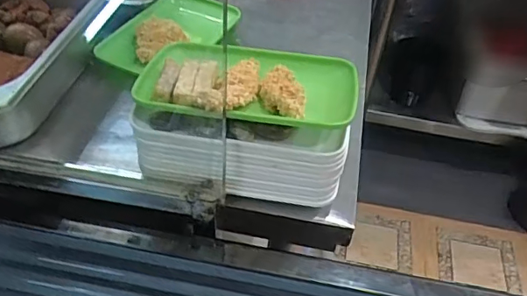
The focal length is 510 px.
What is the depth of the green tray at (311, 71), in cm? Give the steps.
Edge pixels: (137, 77), (358, 102)
Actual size ≈ 22.1 cm
Apparent size = √((358 − 137)² + (102 − 77)²) = 222 px
Distance = focal length × actual size / apparent size = 510 × 22.1 / 222 = 50.8 cm
